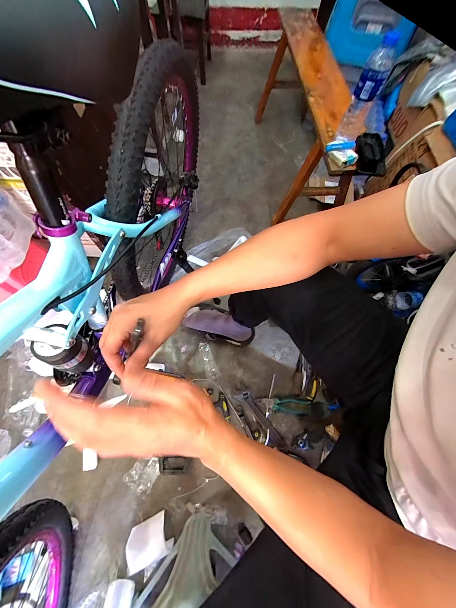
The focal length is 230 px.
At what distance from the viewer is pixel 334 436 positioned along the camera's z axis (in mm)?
519

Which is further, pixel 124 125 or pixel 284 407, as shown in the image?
pixel 284 407

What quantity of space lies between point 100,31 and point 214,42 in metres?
2.094

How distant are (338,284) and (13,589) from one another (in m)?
1.112

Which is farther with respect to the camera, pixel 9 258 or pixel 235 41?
pixel 235 41

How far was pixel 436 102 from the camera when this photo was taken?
785 mm

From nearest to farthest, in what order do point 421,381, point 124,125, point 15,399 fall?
point 421,381 < point 124,125 < point 15,399

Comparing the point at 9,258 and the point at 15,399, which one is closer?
the point at 9,258

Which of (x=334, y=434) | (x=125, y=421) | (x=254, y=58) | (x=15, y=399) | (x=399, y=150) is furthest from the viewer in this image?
(x=254, y=58)

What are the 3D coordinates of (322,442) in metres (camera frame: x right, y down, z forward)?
(0.308, 0.451, 0.744)

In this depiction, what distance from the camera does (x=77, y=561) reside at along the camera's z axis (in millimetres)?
626

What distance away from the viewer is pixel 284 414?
768mm

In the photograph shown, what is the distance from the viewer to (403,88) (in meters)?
1.025

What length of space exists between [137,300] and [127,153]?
255 mm

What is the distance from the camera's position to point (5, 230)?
0.635 m

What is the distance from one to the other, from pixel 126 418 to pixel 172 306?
14.5 centimetres

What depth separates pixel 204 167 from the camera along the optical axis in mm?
1260

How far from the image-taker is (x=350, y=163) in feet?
2.208

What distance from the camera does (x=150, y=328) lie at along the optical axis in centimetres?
29.8

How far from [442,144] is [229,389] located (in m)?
1.041

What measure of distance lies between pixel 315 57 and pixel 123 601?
6.341 ft

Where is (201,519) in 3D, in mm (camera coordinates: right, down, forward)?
(-73, 596, 634)

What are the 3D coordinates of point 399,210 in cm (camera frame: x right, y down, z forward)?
(19.7, -10.8, 26.4)
